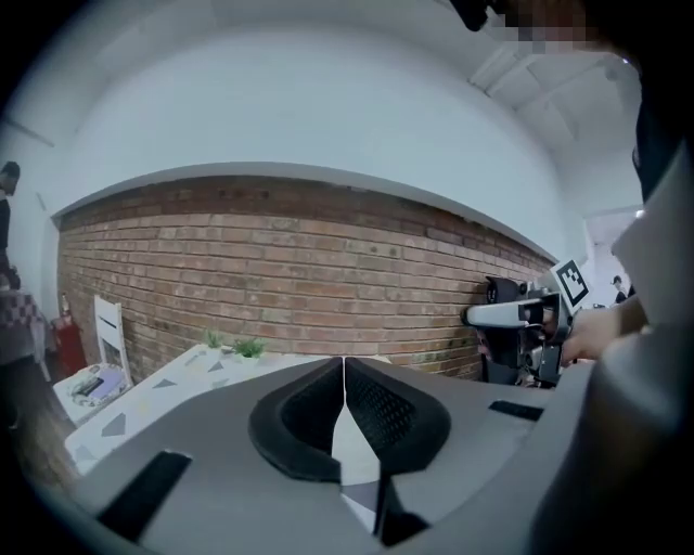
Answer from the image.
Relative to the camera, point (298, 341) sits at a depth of 602 mm.
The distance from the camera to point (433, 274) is 689 mm.
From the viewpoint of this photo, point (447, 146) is 544 mm away.
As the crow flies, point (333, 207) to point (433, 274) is 524 mm.
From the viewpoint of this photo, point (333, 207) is 609 mm away.
